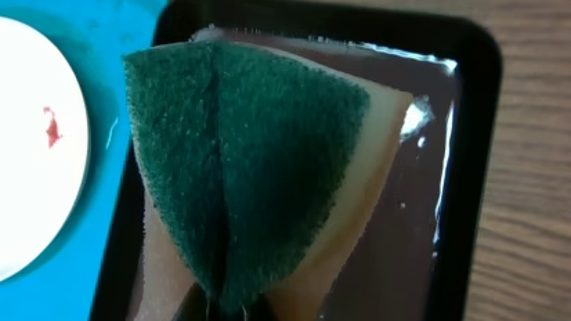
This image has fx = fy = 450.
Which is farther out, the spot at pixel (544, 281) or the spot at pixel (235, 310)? spot at pixel (544, 281)
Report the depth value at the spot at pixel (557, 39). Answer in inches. 11
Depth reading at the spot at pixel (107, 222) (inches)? 11
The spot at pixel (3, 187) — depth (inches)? 11
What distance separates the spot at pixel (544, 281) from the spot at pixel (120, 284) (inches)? 9
